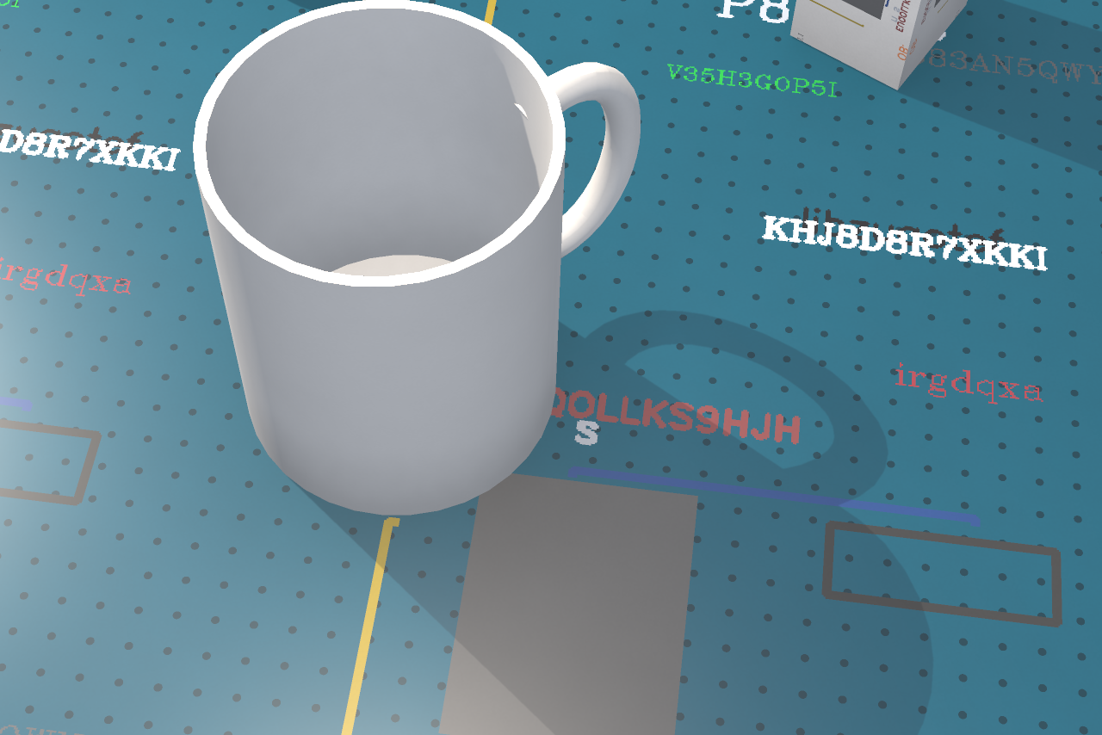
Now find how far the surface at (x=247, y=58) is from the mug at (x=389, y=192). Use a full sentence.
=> From the mug at (x=389, y=192) to the surface at (x=247, y=58) it is 8.4 cm.
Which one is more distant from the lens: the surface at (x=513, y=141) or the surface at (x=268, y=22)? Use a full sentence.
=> Out of the surface at (x=513, y=141) and the surface at (x=268, y=22), the one further from the camera is the surface at (x=268, y=22).
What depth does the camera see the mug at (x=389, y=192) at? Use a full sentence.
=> The range from the camera to the mug at (x=389, y=192) is 54.5 cm.
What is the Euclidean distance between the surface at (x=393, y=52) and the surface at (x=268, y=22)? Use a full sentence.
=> Going straight from the surface at (x=393, y=52) to the surface at (x=268, y=22) covers 14.5 cm.
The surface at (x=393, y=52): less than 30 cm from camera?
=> No
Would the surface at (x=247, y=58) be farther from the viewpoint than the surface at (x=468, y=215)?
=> No
